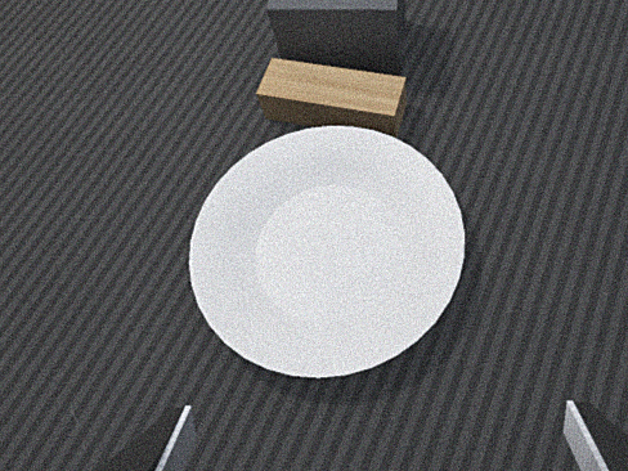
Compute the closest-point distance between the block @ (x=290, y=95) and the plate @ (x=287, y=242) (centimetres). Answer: 1.0
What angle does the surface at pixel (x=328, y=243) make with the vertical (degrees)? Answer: 90
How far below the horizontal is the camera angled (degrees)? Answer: 62
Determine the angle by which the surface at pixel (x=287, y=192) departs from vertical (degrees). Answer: 68
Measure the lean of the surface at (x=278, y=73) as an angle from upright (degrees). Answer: 90
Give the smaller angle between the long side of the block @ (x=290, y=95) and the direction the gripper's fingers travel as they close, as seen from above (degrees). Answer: 16
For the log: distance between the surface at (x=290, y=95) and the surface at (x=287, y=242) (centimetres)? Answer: 11.5
